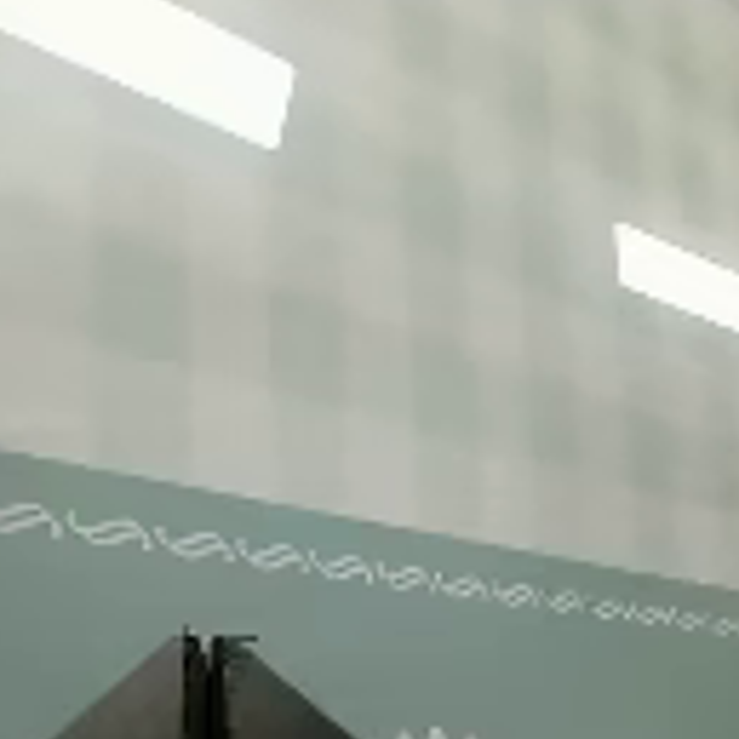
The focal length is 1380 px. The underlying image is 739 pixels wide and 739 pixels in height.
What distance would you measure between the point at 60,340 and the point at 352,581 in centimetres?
14.2

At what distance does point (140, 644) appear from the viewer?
40.3 cm

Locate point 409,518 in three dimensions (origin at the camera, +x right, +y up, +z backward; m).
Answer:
(0.015, -0.056, -0.517)

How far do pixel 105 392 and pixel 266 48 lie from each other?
0.166m

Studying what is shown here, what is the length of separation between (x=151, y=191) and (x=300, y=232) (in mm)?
72

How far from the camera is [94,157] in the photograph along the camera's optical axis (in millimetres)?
437

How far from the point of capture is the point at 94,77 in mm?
446

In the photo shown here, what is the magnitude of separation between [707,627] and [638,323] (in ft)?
0.491

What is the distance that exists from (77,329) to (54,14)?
0.104 m

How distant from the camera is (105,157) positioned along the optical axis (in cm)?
44.1

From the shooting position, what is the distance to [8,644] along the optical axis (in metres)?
0.367

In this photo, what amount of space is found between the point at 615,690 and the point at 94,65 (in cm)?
34.1

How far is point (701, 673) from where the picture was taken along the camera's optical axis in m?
0.657

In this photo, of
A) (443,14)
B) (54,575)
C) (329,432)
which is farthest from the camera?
(443,14)

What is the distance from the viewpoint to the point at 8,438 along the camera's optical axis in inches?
15.13

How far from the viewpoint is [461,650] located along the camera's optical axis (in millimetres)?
521

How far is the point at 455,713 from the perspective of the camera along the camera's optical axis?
510 mm

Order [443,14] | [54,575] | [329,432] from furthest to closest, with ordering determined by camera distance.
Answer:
[443,14] > [329,432] > [54,575]

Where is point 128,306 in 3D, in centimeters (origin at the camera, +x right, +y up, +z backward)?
(-7.6, 2.0, -43.3)

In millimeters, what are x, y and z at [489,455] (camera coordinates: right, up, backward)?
(49, -35, -567)

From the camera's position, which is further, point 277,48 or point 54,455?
point 277,48

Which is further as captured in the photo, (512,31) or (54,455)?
(512,31)
